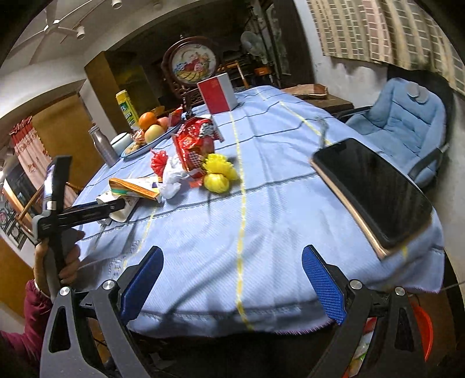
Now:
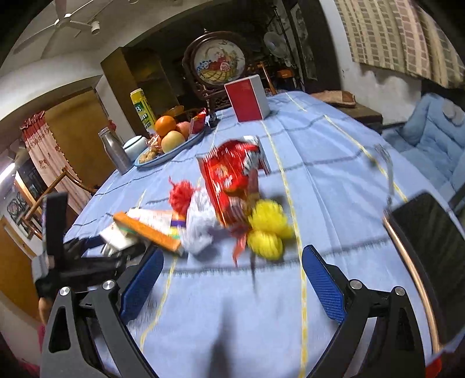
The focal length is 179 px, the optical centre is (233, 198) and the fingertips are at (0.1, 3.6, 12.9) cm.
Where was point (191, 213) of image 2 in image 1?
[166, 170]
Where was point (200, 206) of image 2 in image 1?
[173, 165]
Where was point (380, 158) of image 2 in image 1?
[317, 124]
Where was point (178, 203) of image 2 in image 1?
[157, 166]
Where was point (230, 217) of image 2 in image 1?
[191, 165]
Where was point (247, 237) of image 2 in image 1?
[203, 179]
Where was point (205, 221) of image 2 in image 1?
[175, 174]
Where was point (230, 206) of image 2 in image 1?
[190, 157]
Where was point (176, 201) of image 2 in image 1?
[156, 164]
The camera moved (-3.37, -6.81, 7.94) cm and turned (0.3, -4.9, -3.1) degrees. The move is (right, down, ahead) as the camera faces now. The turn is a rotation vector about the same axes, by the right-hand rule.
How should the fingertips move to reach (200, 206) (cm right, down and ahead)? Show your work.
Match in image 1: (173, 165)
Lens distortion: small
With the camera's turn undone = (173, 165) rotated by (-0.3, 4.9, 3.1) degrees = (191, 164)
Shift in y = 164 - 206 = -42 px
Pixels from centre = 164 - 198 = -34 px
Depth = (focal length · move down - pixels from centre · move ahead) / shift = (179 · (-6.81) - (-34) · 7.94) / (-42) = (-1218.99 - (-269.96)) / (-42) = -949.03 / (-42) = 22.6 cm
Right of the camera = (x - centre x) · depth / focal length = (200 - 233) · 22.6 / 179 = -4.2 cm
Down from the camera = (y - centre y) · depth / focal length = (206 - 198) · 22.6 / 179 = 1.0 cm
From the fingertips = (right, down, depth) - fingertips = (-4.2, 1.0, 22.6) - (0.1, 3.6, 12.9) = (-4.3, -2.6, 9.7) cm
Is that point where the fingertips would close? no
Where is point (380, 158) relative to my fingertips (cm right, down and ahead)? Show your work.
Match in image 1: (317, 124)
Lens distortion: too large to triangulate
Estimated depth ≈ 20.5 cm
Right of the camera ≈ 23.1 cm
Down from the camera ≈ -6.3 cm
From the fingertips = (right, down, depth) - fingertips = (23.1, -6.3, 20.5) - (0.1, 3.6, 12.9) = (23.0, -9.9, 7.6) cm
Is that point where the fingertips would close? no
